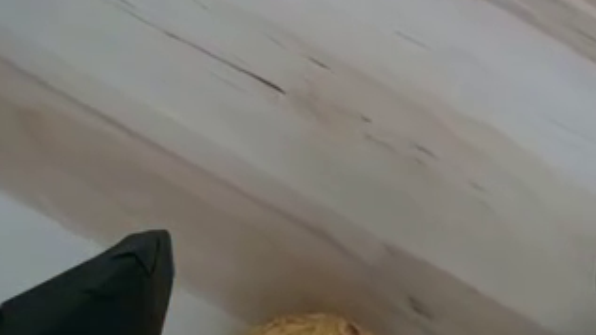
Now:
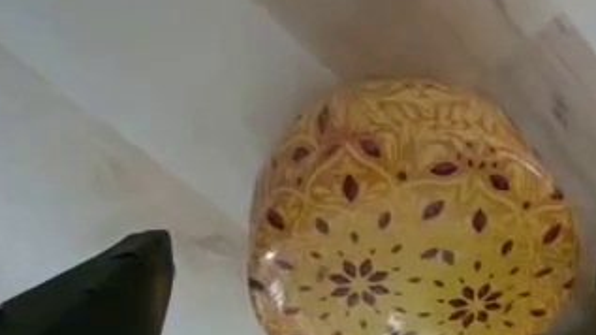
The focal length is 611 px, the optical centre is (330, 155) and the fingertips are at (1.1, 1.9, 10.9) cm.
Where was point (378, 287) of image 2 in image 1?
out of view
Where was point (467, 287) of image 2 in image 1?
out of view
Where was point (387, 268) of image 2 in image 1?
out of view
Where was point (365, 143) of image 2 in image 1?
out of view
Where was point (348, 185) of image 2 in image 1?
out of view
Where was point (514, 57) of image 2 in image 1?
[364, 276]
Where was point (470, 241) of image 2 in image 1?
out of view
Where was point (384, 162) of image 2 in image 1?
out of view
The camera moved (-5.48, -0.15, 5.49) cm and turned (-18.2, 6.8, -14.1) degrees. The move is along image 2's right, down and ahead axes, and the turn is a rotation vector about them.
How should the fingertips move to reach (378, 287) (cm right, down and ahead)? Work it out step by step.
Match in image 1: out of view, so can't triangulate
Depth: about 11.1 cm
Right of the camera = (x - centre x) * depth / focal length = (378 - 330) * 11.1 / 611 = 0.9 cm
Down from the camera = (y - centre y) * depth / focal length = (287 - 155) * 11.1 / 611 = 2.4 cm
Offset = (right, down, depth) - fingertips = (0.9, 2.4, 11.1) - (1.1, 1.9, 10.9) = (-0.2, 0.5, 0.2) cm
Between the fingers? yes
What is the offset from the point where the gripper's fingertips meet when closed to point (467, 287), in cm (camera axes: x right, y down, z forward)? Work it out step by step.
Match in image 1: out of view, so can't triangulate
Depth: about 11.3 cm
Right of the camera = (x - centre x) * depth / focal length = (467 - 330) * 11.3 / 611 = 2.5 cm
Down from the camera = (y - centre y) * depth / focal length = (287 - 155) * 11.3 / 611 = 2.4 cm
Offset = (right, down, depth) - fingertips = (2.5, 2.4, 11.3) - (1.1, 1.9, 10.9) = (1.4, 0.5, 0.4) cm
Between the fingers? yes
